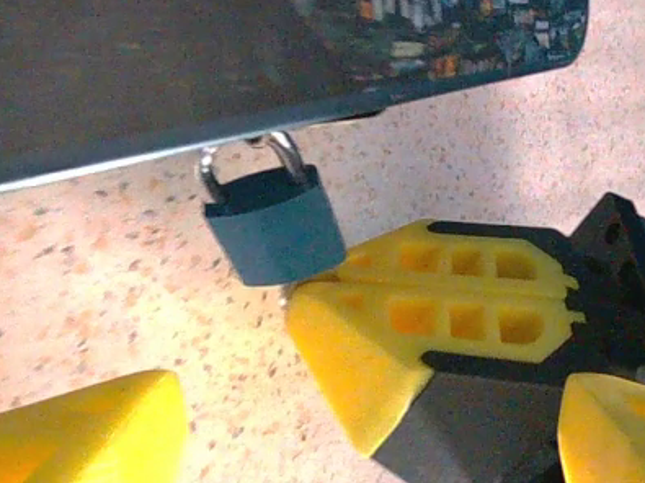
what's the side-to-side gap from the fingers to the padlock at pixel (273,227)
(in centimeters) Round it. Left by 2 centimeters.
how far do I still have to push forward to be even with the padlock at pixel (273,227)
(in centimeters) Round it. 4 centimeters.
